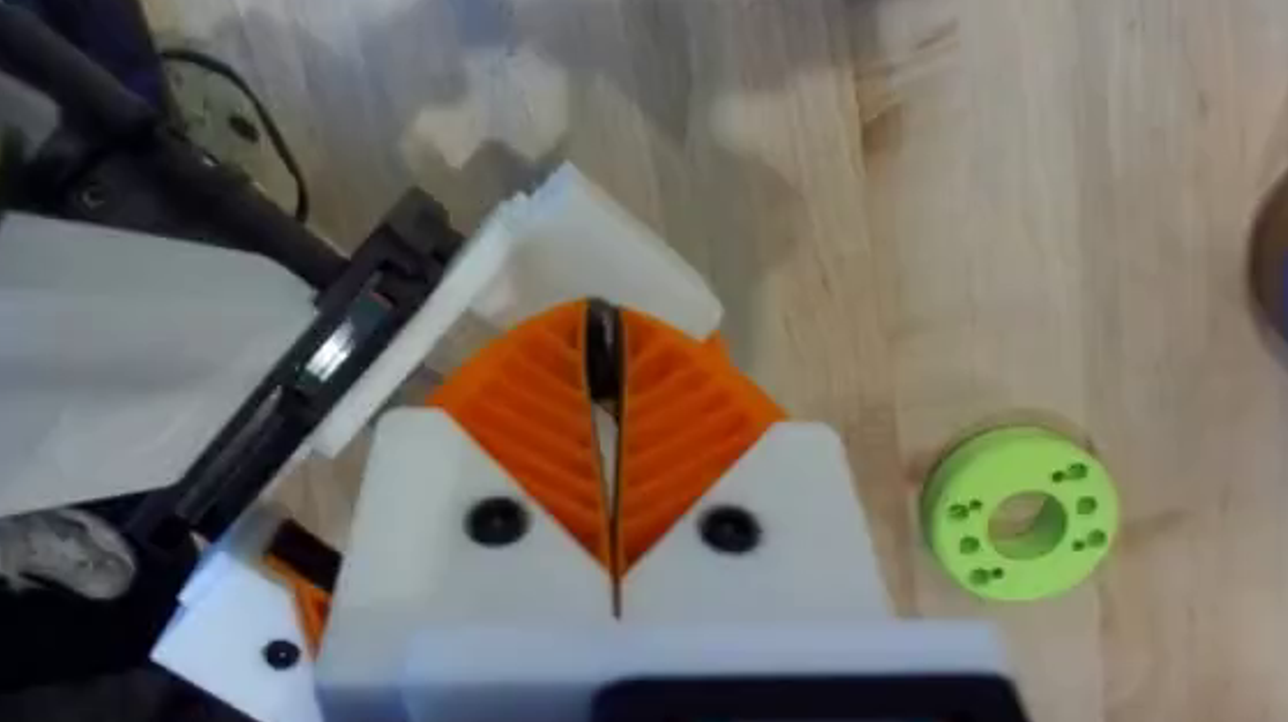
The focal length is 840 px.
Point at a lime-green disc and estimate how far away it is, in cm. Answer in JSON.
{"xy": [1030, 563], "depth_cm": 40.6}
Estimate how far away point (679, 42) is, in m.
0.355
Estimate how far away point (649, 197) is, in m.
0.375
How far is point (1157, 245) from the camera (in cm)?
38.1
